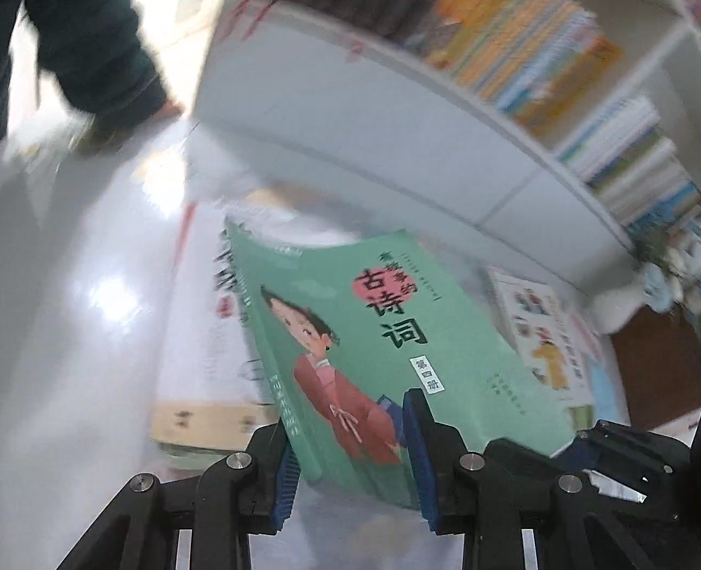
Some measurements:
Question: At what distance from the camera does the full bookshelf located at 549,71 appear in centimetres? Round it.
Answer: 34

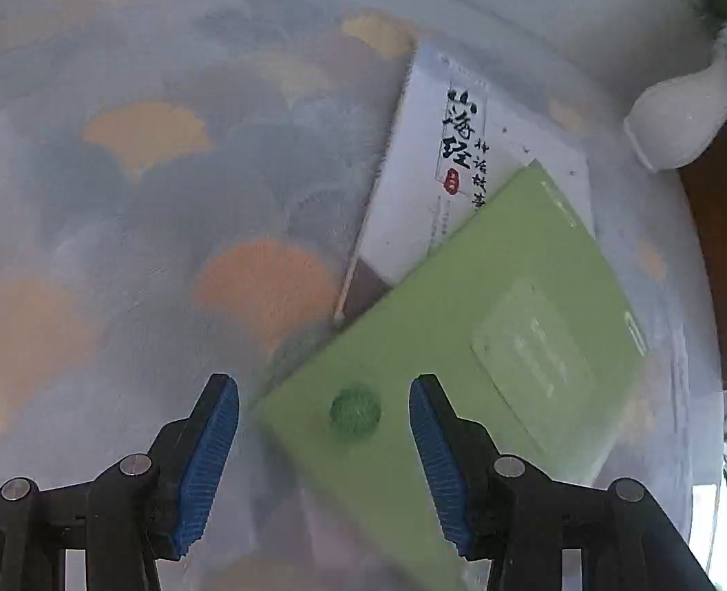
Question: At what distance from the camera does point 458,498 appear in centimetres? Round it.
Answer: 8

